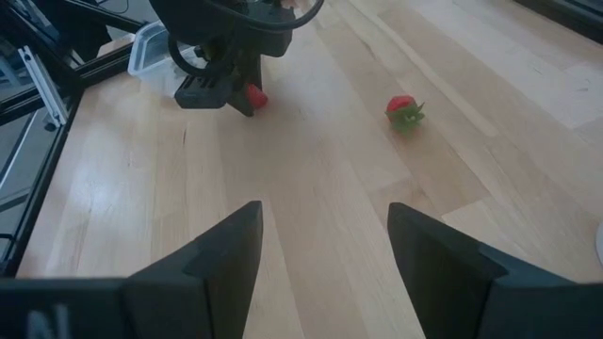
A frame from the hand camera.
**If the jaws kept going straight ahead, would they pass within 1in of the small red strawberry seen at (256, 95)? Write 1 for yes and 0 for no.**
0

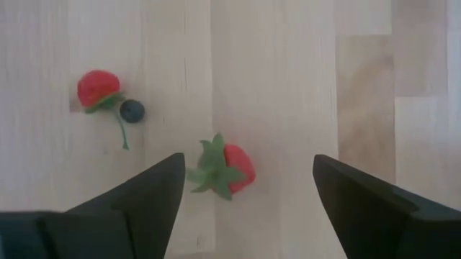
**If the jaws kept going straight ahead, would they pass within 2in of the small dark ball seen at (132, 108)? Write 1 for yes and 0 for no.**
0

